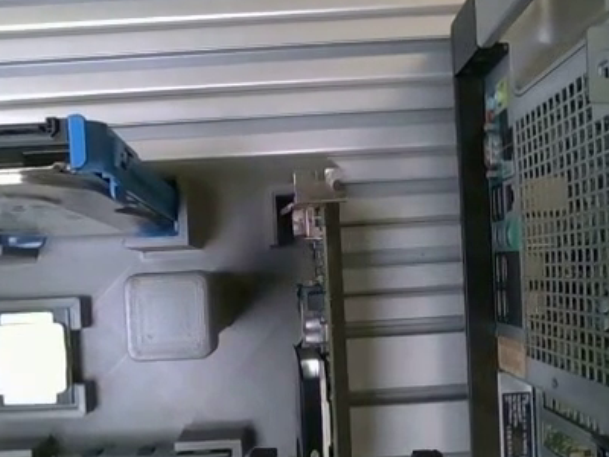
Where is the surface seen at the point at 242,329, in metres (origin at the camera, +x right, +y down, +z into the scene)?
(-0.034, 0.056, 0.329)

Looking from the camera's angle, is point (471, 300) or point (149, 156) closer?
point (471, 300)

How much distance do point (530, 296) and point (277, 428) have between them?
0.501 feet

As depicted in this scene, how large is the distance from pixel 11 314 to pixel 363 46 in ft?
0.793

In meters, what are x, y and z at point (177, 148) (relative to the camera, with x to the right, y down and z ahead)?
(-0.071, -0.044, 0.344)

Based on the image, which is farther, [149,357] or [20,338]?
[20,338]

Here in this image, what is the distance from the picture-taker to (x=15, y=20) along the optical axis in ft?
1.148

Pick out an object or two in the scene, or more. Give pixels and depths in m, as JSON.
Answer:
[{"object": "gpu", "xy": [318, 384], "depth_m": 0.257}]

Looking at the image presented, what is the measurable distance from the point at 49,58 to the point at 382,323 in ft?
0.790

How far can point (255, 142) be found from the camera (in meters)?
0.344

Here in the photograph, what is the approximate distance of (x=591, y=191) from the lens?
0.212 meters

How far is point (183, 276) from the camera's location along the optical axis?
197 millimetres

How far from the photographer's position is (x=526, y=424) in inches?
12.40

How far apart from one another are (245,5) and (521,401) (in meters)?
0.267

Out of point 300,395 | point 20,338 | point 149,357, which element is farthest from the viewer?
point 20,338

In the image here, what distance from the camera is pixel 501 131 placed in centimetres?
30.1

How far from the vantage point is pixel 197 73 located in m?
0.348

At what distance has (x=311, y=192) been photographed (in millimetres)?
217
